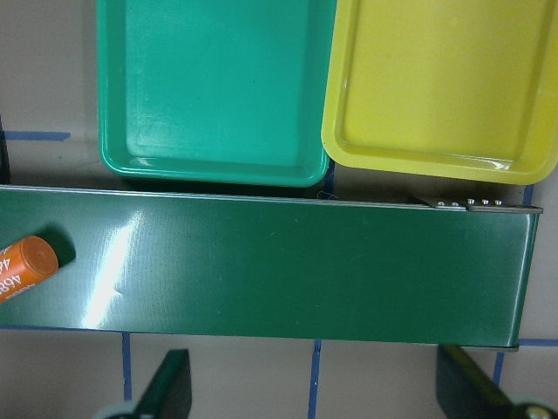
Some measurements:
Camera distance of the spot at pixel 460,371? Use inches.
4.9
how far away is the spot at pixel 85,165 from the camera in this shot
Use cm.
47.0
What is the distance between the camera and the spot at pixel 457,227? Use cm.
41.4
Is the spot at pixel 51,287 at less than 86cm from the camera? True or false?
True.
